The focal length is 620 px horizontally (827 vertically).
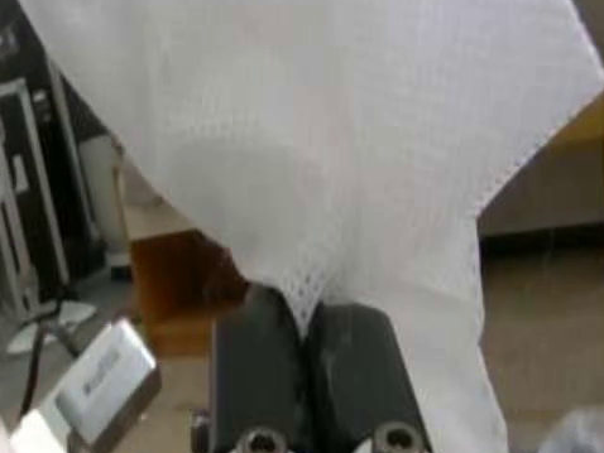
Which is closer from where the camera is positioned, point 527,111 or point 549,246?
point 527,111

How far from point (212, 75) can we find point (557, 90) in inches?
2.37

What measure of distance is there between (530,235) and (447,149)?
1.75 meters

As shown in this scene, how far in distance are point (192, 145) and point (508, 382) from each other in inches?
46.65

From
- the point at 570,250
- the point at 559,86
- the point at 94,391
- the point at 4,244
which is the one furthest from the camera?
the point at 4,244

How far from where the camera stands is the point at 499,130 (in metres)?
0.12

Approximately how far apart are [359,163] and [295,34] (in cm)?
2.1

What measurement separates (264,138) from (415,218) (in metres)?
0.03

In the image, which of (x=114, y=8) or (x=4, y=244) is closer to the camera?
(x=114, y=8)

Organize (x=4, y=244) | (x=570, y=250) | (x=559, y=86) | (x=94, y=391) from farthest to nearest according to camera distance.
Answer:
1. (x=4, y=244)
2. (x=570, y=250)
3. (x=94, y=391)
4. (x=559, y=86)

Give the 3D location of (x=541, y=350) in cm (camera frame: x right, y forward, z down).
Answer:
(48.1, 129.3, 19.2)

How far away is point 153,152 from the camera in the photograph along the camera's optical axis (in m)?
0.12

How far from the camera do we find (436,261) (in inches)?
4.99

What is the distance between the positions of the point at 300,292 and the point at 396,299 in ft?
0.07

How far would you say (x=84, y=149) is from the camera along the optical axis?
108.80 inches

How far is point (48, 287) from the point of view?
2448mm

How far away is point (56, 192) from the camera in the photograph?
2.70m

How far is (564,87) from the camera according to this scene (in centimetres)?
11.2

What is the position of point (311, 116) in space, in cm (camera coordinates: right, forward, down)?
(0.1, 11.5, -1.5)

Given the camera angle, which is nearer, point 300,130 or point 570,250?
point 300,130

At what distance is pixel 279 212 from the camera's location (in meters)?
0.12

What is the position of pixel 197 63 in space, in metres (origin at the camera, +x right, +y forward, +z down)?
(-0.020, 0.115, -0.022)

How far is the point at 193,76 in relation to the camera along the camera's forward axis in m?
0.12
